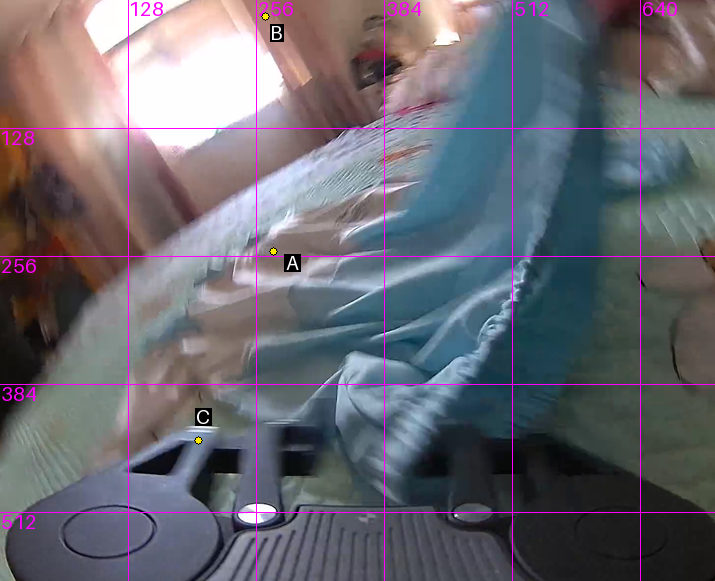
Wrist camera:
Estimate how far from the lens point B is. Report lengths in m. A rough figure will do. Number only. 1.91
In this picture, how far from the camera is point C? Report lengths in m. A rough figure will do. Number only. 0.08
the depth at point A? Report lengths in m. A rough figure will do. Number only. 0.43
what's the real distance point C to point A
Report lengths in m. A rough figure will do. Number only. 0.37
